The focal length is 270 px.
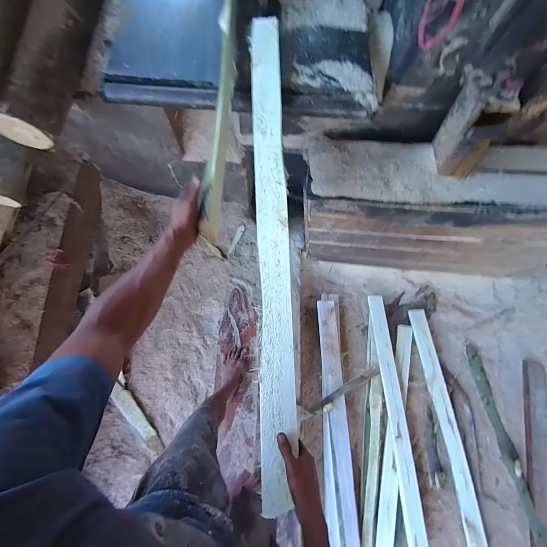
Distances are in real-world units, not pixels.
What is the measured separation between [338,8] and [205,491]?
1.342 meters

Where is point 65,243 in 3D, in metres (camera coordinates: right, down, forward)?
(-0.842, -0.121, 1.071)

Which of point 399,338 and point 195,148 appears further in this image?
point 399,338

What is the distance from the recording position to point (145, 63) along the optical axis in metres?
0.747

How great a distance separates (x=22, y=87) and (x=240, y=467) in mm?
1482

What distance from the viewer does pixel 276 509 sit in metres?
0.481

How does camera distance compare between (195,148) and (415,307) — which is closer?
(195,148)

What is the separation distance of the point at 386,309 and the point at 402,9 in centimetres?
128.2

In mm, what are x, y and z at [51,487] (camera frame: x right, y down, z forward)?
(-143, 138, 171)

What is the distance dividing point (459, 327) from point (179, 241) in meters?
1.639

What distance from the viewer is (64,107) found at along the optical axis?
2.470ft

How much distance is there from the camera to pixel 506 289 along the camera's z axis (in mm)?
1476

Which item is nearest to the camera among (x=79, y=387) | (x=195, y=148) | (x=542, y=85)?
(x=79, y=387)

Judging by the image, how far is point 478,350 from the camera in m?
1.476

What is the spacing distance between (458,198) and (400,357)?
906mm

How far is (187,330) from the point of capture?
131.4cm

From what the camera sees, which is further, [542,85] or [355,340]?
[355,340]

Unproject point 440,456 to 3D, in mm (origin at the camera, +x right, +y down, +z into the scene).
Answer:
(811, 888, 1288)

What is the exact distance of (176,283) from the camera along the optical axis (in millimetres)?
1366

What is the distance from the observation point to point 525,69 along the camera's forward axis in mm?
725

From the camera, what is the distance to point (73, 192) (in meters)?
1.115

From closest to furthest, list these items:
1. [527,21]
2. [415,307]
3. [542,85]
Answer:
[527,21] < [542,85] < [415,307]

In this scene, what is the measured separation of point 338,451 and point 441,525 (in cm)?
54.5
